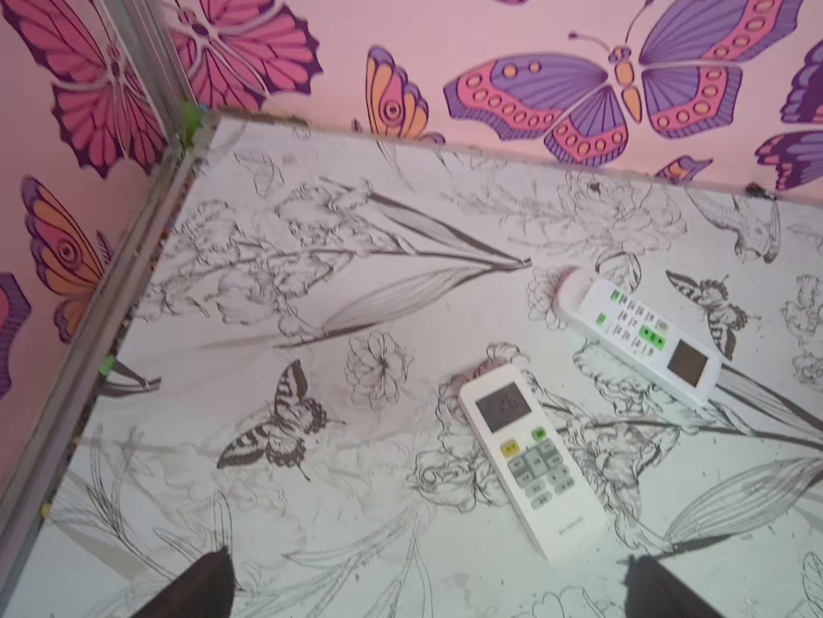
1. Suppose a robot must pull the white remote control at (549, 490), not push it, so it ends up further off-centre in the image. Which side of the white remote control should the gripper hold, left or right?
right
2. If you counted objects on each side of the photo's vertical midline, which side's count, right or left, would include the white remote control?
right
